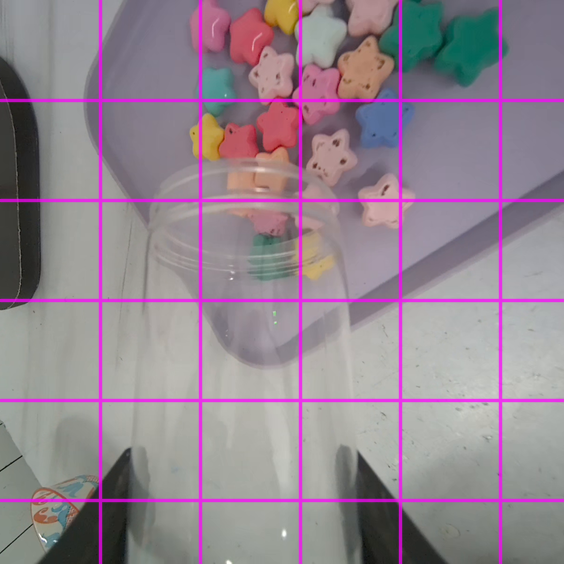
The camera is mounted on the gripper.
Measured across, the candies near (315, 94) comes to 2.0 centimetres.
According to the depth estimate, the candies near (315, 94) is 14.3 centimetres from the camera.
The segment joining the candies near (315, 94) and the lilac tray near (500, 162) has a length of 8.1 centimetres.
